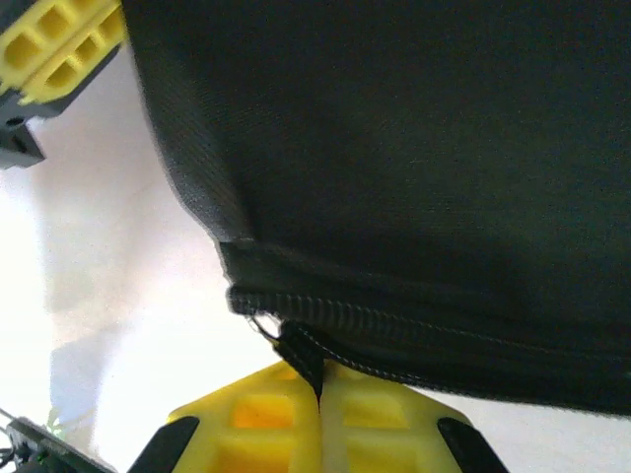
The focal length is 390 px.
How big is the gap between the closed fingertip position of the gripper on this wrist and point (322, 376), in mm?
16

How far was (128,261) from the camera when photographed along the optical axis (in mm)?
261

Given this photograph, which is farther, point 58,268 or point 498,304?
point 58,268

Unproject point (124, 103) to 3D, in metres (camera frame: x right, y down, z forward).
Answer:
(-0.113, -0.079, 0.230)

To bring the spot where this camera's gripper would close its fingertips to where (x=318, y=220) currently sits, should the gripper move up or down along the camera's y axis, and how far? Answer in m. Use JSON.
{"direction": "up", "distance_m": 0.039}

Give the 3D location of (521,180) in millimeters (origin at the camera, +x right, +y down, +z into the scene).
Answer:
(67, -18, 124)

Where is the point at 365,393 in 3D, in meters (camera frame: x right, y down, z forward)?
(0.010, 0.029, 0.072)

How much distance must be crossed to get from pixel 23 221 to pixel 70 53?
279 millimetres

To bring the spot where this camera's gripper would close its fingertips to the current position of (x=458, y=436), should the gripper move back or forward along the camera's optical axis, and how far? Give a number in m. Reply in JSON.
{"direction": "back", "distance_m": 0.035}

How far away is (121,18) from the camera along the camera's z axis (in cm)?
12.6

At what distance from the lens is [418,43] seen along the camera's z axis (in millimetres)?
131

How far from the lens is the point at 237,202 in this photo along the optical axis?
136 mm

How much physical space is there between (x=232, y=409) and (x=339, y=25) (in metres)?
0.130

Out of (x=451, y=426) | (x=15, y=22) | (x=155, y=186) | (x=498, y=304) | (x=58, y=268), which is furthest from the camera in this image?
(x=58, y=268)

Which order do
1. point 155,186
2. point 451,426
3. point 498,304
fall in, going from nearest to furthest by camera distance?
point 451,426
point 498,304
point 155,186

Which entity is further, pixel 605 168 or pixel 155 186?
pixel 155 186

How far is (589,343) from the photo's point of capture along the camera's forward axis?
121 millimetres

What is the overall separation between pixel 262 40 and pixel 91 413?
0.348 meters

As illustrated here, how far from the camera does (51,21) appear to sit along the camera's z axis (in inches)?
4.11

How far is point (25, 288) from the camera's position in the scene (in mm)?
354

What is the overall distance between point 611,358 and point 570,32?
101mm

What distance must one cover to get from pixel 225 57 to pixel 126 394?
0.883 feet

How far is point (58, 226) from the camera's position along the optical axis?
29.9 centimetres

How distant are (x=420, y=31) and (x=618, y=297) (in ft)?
0.349

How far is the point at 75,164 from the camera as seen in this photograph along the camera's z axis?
0.271 metres

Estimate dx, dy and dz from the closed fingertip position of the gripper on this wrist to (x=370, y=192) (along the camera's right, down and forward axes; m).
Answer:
(0.018, -0.049, 0.041)

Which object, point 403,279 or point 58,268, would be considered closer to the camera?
point 403,279
